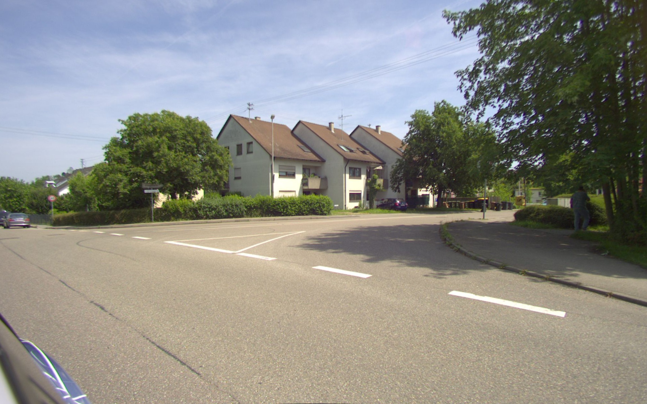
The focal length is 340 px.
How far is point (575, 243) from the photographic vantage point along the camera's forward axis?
10.7 m

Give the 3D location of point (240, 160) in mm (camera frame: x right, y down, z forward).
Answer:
(-9049, -4574, 39049)

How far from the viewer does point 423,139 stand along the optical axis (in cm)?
3774

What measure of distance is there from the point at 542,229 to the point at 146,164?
88.2ft

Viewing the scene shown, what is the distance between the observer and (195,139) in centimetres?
2886

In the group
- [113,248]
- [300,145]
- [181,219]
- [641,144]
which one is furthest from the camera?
[300,145]

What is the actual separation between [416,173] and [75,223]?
34.0 m

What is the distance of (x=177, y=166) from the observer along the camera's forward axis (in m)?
26.5

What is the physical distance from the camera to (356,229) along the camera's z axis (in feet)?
52.0

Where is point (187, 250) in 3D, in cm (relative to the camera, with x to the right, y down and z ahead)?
(-405, 150, 1042)

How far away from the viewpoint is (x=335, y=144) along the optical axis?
1633 inches

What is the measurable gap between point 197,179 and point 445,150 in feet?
81.1

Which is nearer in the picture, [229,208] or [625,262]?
[625,262]

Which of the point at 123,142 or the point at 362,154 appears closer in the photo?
the point at 123,142

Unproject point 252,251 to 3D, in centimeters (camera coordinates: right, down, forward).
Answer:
(-196, 147, 1008)

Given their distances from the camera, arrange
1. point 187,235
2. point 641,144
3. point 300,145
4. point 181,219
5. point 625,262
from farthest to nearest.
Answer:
1. point 300,145
2. point 181,219
3. point 187,235
4. point 625,262
5. point 641,144

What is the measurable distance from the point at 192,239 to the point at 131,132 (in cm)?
1842

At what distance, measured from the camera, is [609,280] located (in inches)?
238

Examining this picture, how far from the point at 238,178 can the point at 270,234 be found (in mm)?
26433

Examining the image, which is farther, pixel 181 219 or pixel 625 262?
pixel 181 219

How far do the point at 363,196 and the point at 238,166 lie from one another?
15.6 metres

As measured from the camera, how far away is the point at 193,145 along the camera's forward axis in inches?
1124

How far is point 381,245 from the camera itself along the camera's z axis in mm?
10586
